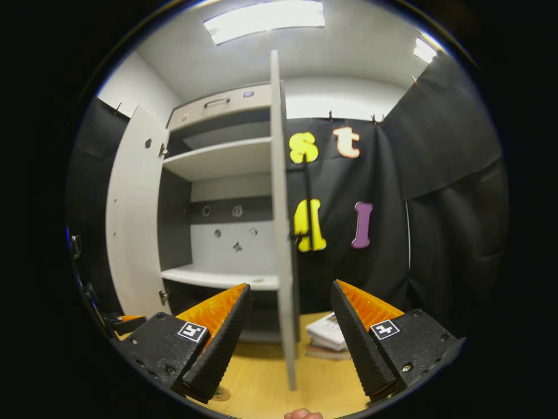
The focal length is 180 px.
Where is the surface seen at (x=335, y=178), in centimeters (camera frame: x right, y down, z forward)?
(32.6, -20.8, 98.5)

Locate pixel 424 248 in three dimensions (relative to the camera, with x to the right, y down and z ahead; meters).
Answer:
(0.883, 0.247, 0.753)

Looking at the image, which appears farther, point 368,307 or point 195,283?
point 195,283

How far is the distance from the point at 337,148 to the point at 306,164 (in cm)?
26.2

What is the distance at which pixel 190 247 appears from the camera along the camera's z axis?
31.44 inches

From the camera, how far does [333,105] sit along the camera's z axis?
107.7cm

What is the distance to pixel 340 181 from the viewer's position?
97.6 cm

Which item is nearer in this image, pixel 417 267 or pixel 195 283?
pixel 195 283

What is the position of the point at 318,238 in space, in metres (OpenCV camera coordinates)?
(0.221, 0.180, 0.955)

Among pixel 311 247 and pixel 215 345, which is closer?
pixel 215 345

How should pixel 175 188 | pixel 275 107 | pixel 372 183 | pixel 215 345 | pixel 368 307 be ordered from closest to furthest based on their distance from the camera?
pixel 215 345 < pixel 368 307 < pixel 275 107 < pixel 175 188 < pixel 372 183

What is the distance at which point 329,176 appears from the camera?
3.263ft

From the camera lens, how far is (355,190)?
98.6cm

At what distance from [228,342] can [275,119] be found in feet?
1.82

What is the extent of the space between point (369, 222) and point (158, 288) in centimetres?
115.5

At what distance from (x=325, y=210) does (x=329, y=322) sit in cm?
67.4

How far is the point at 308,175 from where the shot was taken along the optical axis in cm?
100.6

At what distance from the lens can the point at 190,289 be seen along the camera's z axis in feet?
2.29

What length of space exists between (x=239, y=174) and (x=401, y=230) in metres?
1.04

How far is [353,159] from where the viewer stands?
1002 millimetres

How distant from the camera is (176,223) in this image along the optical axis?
2.301ft

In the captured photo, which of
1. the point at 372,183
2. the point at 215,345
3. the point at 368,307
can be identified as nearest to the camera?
the point at 215,345

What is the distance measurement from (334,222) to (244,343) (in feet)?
2.75
